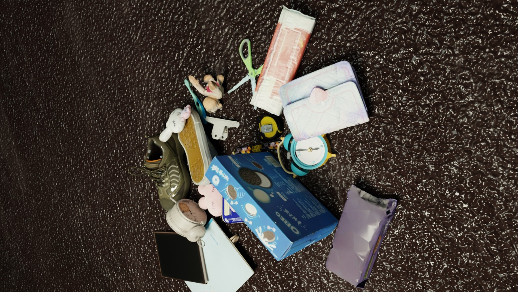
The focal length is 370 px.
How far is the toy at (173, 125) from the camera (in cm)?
96.2
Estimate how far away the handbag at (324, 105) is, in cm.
75.8
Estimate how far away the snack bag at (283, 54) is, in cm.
82.2
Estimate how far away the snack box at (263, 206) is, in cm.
77.7
